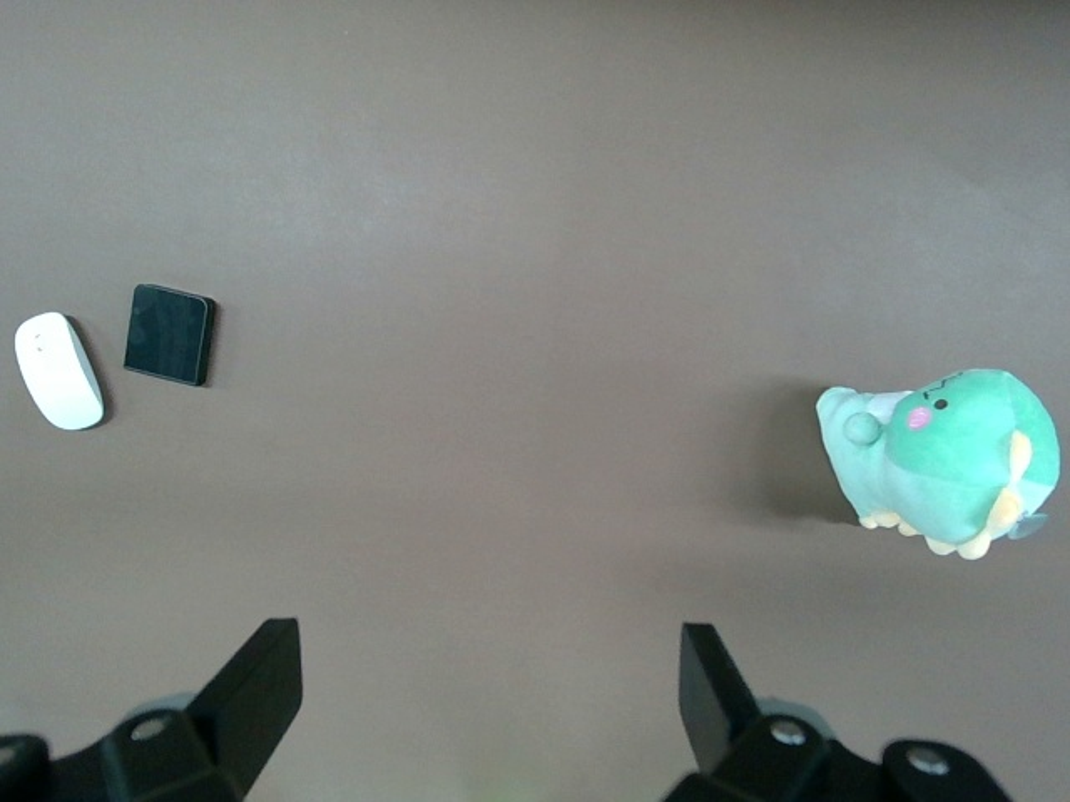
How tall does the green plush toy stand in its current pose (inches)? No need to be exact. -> 7
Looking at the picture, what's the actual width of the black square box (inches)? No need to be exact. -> 3
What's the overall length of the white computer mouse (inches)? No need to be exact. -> 4
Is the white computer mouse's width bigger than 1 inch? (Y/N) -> Y
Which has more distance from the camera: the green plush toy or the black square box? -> black square box
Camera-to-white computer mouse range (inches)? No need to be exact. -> 24
